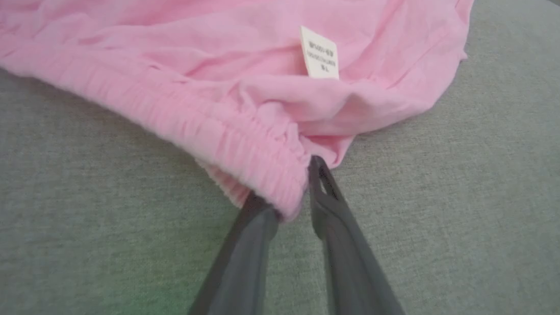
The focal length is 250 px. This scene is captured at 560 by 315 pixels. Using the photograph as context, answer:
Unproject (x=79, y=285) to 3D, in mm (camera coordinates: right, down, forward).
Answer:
(-71, 46, 88)

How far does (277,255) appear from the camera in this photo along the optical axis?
0.350 ft

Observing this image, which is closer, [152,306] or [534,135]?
[152,306]

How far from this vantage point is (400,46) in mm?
156

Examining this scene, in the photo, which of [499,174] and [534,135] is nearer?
[499,174]

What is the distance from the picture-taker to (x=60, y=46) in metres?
0.101

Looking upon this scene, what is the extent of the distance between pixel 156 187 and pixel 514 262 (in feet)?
0.623

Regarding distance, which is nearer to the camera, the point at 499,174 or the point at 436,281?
the point at 436,281

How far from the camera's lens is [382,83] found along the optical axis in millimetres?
146

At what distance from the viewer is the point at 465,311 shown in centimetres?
11.6

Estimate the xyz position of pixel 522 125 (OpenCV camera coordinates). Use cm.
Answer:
(18.9, -2.5, 18.3)

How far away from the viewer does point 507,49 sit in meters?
0.229

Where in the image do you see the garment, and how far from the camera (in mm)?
(213, 49), 115 mm

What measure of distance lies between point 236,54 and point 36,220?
10.4 cm

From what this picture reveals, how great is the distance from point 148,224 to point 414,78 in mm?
166

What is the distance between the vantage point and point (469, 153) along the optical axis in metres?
0.156

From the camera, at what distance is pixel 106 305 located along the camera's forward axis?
0.088 meters

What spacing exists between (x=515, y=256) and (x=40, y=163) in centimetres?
23.9
